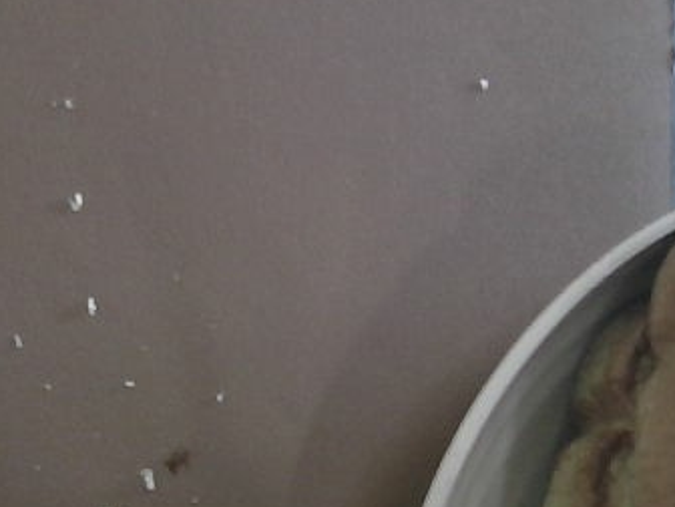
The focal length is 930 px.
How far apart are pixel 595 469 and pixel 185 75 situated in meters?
0.106

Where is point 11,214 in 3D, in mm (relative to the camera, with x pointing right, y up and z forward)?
(-59, 7, 170)

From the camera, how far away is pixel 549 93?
0.202 m

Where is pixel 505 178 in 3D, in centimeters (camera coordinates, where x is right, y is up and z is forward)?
(3.5, 1.6, 19.7)

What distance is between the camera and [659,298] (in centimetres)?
16.2

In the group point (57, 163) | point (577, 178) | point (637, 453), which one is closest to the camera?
point (637, 453)

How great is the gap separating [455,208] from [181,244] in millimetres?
56

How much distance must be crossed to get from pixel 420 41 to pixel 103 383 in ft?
0.306

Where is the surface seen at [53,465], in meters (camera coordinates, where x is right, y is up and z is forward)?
(-0.051, -0.038, 0.166)

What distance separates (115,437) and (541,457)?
0.267 ft

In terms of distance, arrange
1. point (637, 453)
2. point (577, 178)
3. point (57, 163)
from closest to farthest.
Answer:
point (637, 453) → point (57, 163) → point (577, 178)

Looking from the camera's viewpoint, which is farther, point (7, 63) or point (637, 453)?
point (7, 63)

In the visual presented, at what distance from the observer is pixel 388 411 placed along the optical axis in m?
0.184

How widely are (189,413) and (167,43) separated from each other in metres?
0.070

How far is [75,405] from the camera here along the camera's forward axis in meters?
0.169

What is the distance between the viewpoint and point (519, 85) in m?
0.200

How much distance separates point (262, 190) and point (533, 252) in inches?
2.30

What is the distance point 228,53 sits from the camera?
18.5 cm

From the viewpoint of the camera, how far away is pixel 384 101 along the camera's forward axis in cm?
19.2

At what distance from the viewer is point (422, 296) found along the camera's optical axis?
0.189 meters

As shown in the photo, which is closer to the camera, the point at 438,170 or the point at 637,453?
the point at 637,453

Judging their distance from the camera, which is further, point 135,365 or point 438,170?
point 438,170

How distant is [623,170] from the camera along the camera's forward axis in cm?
20.4
